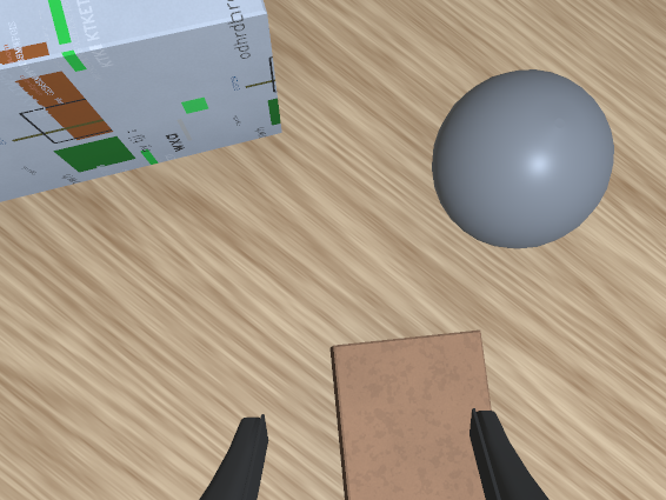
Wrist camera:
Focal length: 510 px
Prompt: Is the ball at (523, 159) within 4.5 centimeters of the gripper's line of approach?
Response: No.

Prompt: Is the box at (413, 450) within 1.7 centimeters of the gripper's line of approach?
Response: No.

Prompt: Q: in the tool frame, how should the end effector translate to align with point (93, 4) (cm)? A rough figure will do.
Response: Left 8 centimeters, up 11 centimeters.

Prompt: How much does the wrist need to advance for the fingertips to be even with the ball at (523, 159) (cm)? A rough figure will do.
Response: Approximately 7 centimeters.

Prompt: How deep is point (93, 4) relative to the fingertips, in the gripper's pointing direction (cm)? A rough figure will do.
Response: Approximately 6 centimeters.

